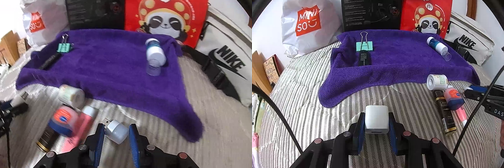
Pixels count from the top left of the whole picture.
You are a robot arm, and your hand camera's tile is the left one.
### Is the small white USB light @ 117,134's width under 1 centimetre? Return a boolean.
false

